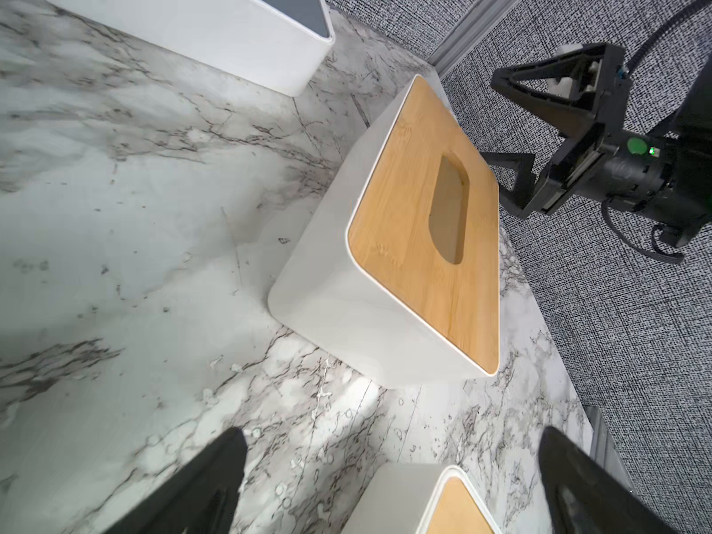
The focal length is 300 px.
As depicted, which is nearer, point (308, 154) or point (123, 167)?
point (123, 167)

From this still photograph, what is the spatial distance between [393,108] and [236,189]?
0.401 feet

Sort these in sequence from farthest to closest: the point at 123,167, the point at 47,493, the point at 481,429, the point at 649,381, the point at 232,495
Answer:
the point at 649,381
the point at 481,429
the point at 123,167
the point at 47,493
the point at 232,495

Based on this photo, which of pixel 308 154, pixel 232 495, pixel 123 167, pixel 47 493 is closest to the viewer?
pixel 232 495

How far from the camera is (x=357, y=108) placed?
1.113ft

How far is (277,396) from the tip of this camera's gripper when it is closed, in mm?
108

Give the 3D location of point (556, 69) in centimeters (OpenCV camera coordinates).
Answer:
(14.7, -13.5, 20.6)

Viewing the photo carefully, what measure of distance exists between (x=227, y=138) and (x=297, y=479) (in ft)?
0.698

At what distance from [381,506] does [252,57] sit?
30.2cm

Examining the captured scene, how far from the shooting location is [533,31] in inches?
19.85

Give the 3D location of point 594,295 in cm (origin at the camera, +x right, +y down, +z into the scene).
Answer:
(44.2, 4.9, 50.6)

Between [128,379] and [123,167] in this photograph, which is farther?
[123,167]

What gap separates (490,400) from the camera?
0.324m

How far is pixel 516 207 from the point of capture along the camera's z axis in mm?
291

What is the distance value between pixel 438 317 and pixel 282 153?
178 mm

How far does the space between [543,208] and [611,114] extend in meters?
0.095

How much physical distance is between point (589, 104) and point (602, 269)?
1.388ft

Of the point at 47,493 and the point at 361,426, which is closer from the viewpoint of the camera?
the point at 47,493

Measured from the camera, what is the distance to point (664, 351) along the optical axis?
450mm

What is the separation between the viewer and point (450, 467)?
17.4 cm

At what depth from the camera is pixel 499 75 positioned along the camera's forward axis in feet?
0.728

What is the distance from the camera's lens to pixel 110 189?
170 mm

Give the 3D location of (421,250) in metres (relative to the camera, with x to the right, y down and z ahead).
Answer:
(0.037, -0.008, 0.162)

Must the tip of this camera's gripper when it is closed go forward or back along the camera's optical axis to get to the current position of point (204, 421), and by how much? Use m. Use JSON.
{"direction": "forward", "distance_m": 0.064}

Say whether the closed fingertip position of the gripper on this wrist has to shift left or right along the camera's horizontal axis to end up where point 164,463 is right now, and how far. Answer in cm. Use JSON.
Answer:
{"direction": "left", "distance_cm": 9.6}

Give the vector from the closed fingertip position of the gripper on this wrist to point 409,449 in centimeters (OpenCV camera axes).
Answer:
(3.4, 8.5, 13.9)

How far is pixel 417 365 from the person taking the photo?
0.182 meters
